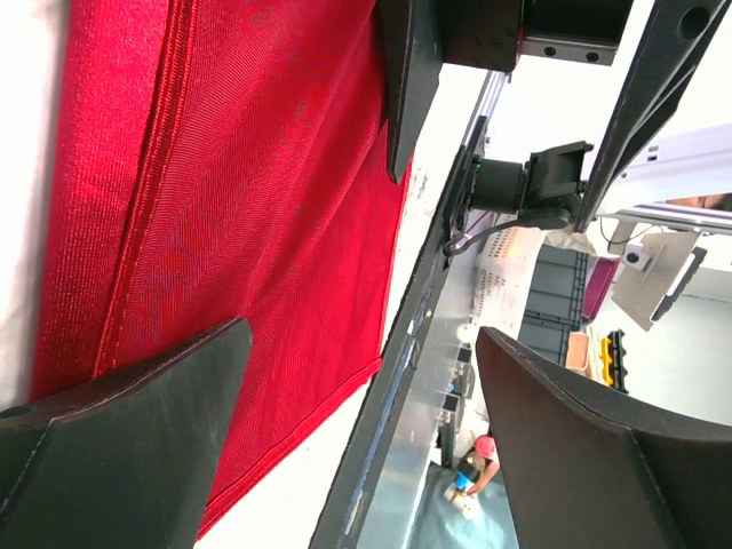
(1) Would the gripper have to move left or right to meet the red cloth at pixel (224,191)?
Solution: Left.
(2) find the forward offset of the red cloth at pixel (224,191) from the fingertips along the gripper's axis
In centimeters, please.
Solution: 2.1 centimetres.
